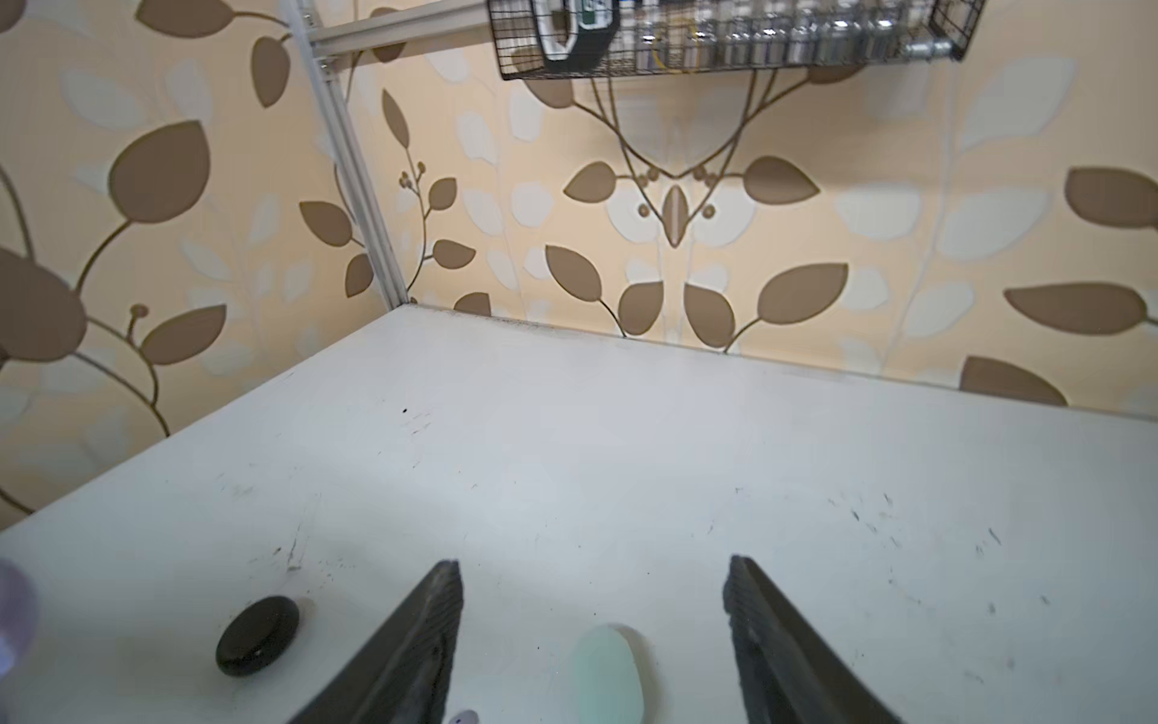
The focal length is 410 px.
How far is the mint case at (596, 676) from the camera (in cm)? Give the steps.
Real size ≈ 4.3 cm
Edges: (570, 679), (639, 673)
Size in pixels = √((639 − 570)² + (679 − 673)²) = 69 px
Distance from the camera = focal length × real size / size in pixels = 410 × 4.3 / 69 = 25.6 cm
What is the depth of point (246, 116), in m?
0.610
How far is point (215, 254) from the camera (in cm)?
60.0
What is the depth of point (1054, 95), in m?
0.359
